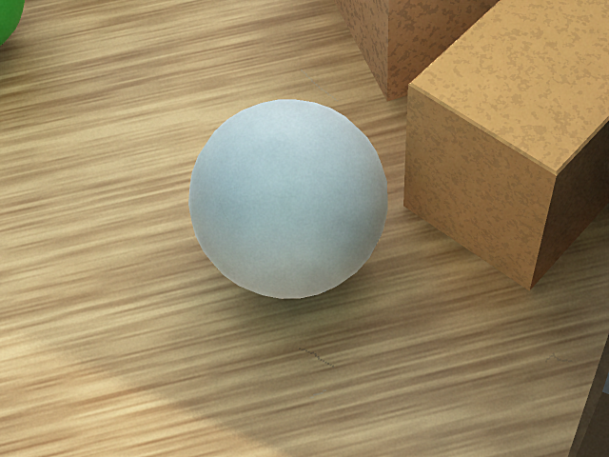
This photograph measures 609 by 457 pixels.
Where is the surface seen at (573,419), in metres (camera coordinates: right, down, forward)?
(0.087, 0.062, 0.346)

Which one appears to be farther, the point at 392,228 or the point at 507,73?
the point at 392,228

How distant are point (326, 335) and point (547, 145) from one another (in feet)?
0.331

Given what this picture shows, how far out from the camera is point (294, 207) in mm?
326

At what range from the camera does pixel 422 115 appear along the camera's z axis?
0.346 m

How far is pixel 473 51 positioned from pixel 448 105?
24 mm

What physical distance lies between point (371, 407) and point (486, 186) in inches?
3.22

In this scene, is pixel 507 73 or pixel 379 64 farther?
pixel 379 64

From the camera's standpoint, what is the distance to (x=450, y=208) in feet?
1.221

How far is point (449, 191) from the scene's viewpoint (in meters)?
0.365

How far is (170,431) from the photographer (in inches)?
13.81

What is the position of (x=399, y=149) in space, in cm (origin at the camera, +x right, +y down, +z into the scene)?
(3.6, -3.1, 41.1)

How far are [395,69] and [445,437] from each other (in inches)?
5.67

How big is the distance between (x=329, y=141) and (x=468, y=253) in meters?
0.079

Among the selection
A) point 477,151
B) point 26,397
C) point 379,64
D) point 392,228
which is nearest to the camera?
point 477,151

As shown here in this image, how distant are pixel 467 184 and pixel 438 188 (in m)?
0.017

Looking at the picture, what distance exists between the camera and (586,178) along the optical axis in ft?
1.136

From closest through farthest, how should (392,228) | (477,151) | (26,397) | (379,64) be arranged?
1. (477,151)
2. (26,397)
3. (392,228)
4. (379,64)

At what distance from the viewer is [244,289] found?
380mm

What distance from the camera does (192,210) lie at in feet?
1.142

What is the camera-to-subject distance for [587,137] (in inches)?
12.72

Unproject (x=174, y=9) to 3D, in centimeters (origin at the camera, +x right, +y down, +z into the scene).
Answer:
(-5.6, -9.4, 46.0)
